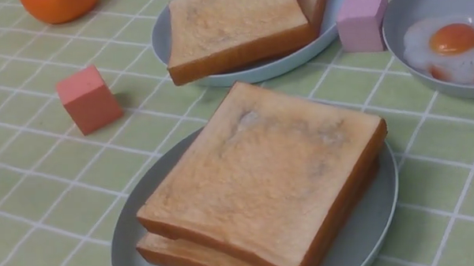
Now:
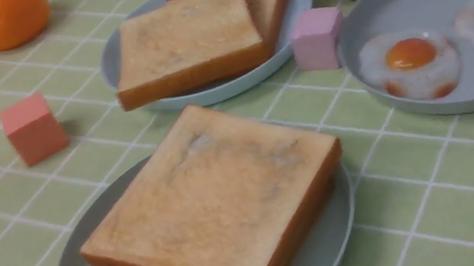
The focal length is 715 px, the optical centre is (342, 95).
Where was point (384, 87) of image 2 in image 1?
[428, 70]
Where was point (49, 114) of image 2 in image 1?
[103, 86]
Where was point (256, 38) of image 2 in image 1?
[302, 19]
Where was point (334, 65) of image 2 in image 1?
[379, 48]
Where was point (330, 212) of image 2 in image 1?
[375, 190]
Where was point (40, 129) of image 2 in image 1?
[95, 100]
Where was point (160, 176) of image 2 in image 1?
[212, 149]
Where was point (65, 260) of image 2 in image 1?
[121, 223]
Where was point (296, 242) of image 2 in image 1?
[342, 217]
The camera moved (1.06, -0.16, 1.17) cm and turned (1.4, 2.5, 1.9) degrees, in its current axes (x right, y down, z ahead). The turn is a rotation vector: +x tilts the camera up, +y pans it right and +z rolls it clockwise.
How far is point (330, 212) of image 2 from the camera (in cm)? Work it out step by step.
Same point in image 1: (375, 190)
Lens distortion: small
Without the rotation = (375, 190) rotated by (-1.4, -2.5, -1.9) degrees = (347, 207)
Disparity in x = 347 - 330 = 17 px
Pixels from centre = 347 - 342 = 5 px
Depth = (focal length * move right - pixels from centre * move ahead) / disparity = (715 * 1.06 - 5 * 1.17) / 17 = (757.9 - 5.85) / 17 = 752.05 / 17 = 44.2 cm
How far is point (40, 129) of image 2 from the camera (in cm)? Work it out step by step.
Same point in image 1: (95, 100)
Lens distortion: small
Without the rotation = (95, 100) rotated by (-1.4, -2.5, -1.9) degrees = (60, 127)
Disparity in x = 60 - 40 = 20 px
Pixels from centre = 60 - 342 = -282 px
Depth = (focal length * move right - pixels from centre * move ahead) / disparity = (715 * 1.06 - (-282) * 1.17) / 20 = (757.9 - (-329.94)) / 20 = 1087.84 / 20 = 54.4 cm
